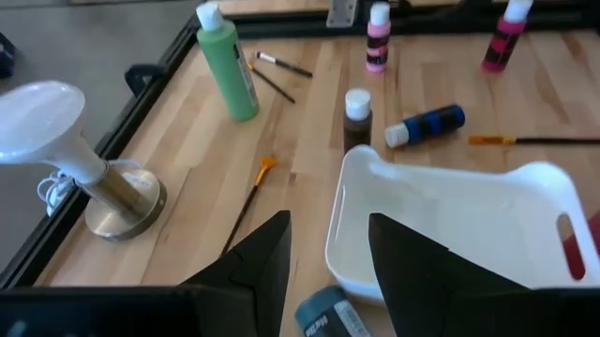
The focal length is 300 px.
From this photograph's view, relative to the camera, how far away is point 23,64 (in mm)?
2353

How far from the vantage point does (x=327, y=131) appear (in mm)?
435

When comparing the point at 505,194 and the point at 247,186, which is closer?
the point at 505,194

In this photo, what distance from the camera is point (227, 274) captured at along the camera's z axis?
0.205 feet

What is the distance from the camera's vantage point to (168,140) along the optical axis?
46.5cm

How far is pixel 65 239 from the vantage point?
381 millimetres

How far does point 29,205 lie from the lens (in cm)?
152.8

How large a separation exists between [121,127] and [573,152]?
0.62 m

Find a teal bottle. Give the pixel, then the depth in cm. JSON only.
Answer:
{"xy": [328, 316], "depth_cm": 24.6}

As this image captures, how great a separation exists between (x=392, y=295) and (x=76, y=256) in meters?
0.42

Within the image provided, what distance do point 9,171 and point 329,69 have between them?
206.3 centimetres

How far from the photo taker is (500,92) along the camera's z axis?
1.432ft

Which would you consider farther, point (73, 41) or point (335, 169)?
point (73, 41)

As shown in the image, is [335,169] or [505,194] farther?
[335,169]

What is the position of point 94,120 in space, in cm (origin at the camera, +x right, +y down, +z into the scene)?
(-128.0, -31.3, 184.7)

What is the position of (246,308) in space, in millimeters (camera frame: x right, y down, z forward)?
(-10, 24, 53)

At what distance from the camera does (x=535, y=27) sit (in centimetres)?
50.4
